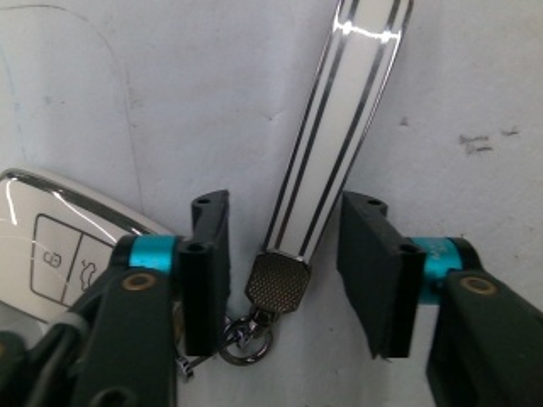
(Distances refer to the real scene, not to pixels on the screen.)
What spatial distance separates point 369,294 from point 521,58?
0.080 meters

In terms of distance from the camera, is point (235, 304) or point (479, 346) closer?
point (479, 346)

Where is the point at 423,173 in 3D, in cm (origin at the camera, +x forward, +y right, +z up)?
(10.9, 4.4, 0.9)

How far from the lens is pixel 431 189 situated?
4.30 inches

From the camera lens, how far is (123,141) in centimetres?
11.0

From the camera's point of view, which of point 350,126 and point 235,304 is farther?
point 235,304

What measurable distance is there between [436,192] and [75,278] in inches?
4.18

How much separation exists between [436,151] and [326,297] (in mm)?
54

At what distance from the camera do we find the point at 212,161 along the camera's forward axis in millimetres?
110

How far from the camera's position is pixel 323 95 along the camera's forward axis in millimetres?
90

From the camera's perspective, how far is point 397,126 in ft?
0.353

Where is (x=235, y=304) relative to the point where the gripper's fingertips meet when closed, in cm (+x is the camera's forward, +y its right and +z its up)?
(0.1, -1.4, -2.4)

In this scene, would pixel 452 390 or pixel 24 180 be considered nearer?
pixel 452 390

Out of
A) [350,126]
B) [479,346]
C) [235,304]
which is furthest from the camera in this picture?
[235,304]

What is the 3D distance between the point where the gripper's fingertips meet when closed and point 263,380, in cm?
5.0

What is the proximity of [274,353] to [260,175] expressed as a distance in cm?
5.6

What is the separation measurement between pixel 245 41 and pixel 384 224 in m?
0.066

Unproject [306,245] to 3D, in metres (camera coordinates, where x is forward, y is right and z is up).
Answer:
(0.101, 0.009, -0.011)

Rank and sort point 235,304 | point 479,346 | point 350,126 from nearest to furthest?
point 479,346 < point 350,126 < point 235,304

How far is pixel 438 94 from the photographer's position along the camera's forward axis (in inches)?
4.18

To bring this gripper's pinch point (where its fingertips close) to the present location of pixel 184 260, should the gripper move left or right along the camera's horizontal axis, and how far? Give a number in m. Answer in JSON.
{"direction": "left", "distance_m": 0.020}

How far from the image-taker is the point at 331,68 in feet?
0.292

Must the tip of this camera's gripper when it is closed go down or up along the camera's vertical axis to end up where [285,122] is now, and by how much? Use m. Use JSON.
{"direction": "up", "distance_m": 0.031}

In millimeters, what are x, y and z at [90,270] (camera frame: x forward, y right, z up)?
(100, -51, -19)

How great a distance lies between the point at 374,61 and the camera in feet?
0.288

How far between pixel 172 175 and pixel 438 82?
0.267 feet

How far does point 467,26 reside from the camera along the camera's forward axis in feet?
0.341
